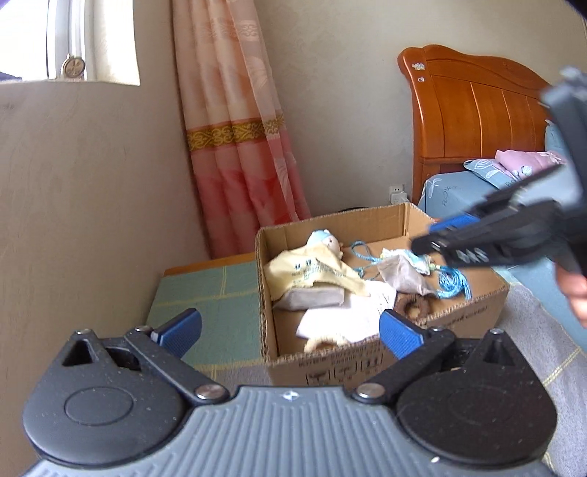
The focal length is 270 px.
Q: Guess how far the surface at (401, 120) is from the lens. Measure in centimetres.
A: 112 centimetres.
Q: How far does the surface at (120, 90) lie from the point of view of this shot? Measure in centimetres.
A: 34 centimetres.
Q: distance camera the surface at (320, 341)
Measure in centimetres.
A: 26 centimetres.
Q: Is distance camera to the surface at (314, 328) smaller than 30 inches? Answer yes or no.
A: Yes.
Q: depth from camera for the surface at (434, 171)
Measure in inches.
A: 42 inches.
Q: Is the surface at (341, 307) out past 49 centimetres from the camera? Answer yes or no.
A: No.
